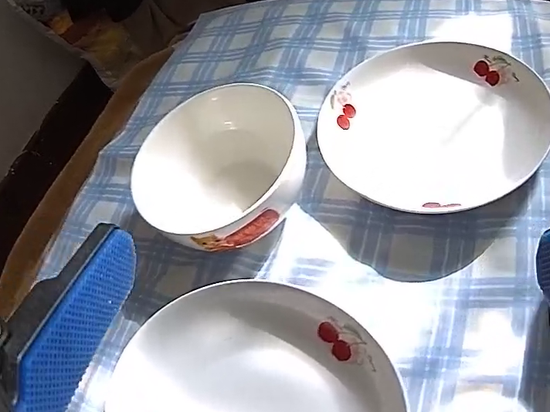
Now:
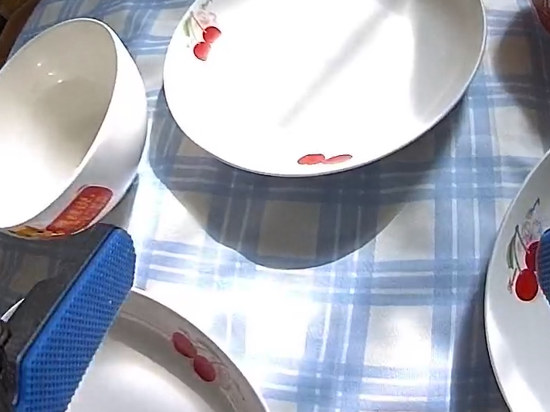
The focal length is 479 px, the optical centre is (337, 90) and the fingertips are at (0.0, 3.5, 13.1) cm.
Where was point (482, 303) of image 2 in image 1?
[547, 308]
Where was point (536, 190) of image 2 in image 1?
out of view
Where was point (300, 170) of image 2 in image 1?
[422, 210]
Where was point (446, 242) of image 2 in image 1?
[523, 266]
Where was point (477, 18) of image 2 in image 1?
[549, 113]
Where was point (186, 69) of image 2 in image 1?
[332, 134]
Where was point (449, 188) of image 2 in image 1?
[526, 230]
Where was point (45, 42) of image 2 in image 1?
[214, 99]
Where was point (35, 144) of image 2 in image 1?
[193, 177]
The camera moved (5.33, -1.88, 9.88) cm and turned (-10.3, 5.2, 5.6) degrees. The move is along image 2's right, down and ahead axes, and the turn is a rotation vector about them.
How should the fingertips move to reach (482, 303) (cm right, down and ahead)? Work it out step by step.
Match in image 1: (547, 308)
Lens distortion: too large to triangulate
Depth ≈ 19.0 cm
Right of the camera ≈ 6.4 cm
Down from the camera ≈ 9.5 cm
Offset = (right, down, depth) − fingertips = (6.4, 9.5, 19.0) − (0.0, 3.5, 13.1) = (6.4, 6.0, 5.9) cm
Would the fingertips close on that exact spot? no
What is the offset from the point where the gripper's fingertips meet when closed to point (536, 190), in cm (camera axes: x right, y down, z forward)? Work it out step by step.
Match in image 1: out of view, so can't triangulate
Depth ≈ 20.3 cm
Right of the camera ≈ 9.2 cm
Down from the camera ≈ 4.6 cm
Offset = (right, down, depth) − fingertips = (9.2, 4.6, 20.3) − (0.0, 3.5, 13.1) = (9.2, 1.1, 7.2) cm
Would the fingertips close on that exact spot? no
